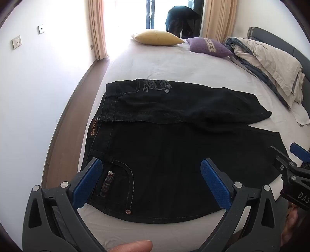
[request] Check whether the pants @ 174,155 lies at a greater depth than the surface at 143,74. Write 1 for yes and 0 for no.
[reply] 0
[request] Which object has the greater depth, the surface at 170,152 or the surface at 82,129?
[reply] surface at 82,129
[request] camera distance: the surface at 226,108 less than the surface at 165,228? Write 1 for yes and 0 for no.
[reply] 0
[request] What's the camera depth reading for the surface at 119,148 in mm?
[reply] 288
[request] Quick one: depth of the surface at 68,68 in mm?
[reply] 1181
